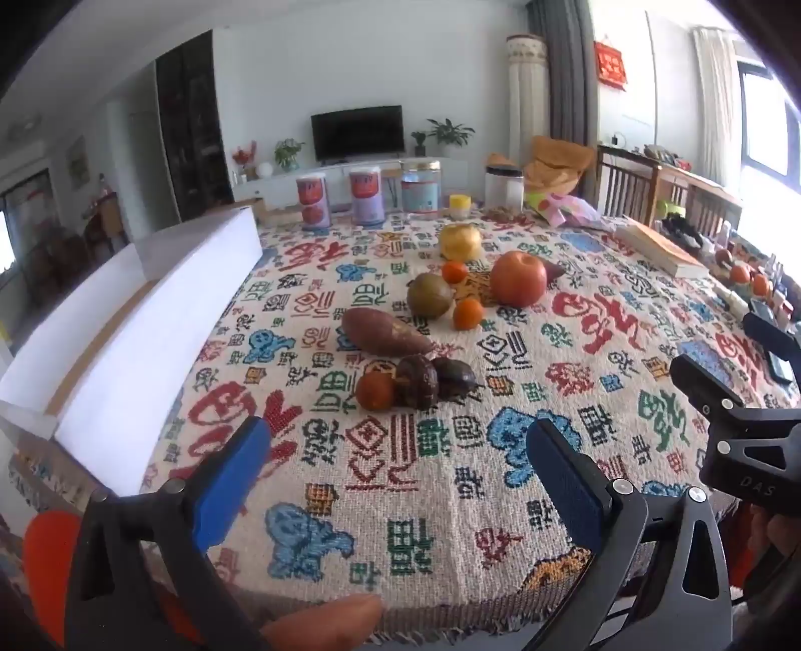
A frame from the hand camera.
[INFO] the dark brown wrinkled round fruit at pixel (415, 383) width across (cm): 3
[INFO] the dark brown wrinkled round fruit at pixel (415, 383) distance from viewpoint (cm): 22
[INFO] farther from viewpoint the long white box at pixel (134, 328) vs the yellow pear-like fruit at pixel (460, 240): yellow pear-like fruit
